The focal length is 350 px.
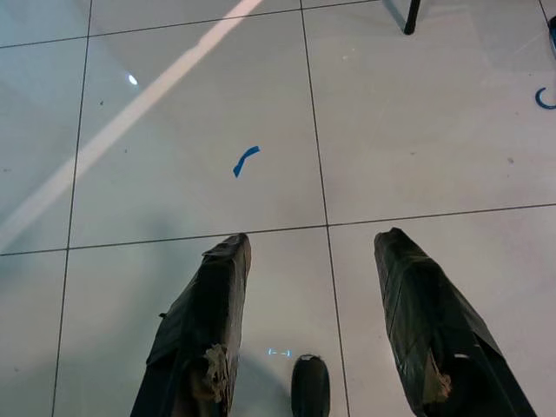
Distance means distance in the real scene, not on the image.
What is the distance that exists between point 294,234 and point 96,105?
54.5 centimetres

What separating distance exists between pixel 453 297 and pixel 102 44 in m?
0.985

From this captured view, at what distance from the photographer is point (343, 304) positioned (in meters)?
0.642

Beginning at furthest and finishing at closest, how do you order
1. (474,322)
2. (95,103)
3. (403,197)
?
(95,103) > (403,197) > (474,322)

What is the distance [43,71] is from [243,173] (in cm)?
56.3

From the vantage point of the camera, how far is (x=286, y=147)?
2.408ft

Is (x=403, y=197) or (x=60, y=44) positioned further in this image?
(x=60, y=44)

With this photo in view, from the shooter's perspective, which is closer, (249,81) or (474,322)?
(474,322)

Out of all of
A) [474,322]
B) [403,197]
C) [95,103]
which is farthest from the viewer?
[95,103]

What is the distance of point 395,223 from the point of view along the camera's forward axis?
0.673m

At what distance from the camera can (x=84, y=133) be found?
78.4 cm

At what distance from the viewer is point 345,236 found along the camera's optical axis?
2.209 feet

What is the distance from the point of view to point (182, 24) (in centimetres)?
83.6

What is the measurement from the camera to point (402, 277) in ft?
0.269

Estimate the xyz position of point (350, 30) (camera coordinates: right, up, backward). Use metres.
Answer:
(0.165, 0.412, -0.807)

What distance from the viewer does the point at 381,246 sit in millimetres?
103

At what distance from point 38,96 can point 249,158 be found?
1.756 ft

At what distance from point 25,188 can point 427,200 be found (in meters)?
0.847

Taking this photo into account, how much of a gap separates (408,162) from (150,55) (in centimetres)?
63.5

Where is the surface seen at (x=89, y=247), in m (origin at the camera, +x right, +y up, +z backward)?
(-0.384, -0.078, -0.710)

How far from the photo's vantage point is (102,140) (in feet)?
2.547

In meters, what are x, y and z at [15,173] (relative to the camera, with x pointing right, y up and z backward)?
(-0.587, 0.079, -0.774)

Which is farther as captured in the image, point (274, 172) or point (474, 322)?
point (274, 172)
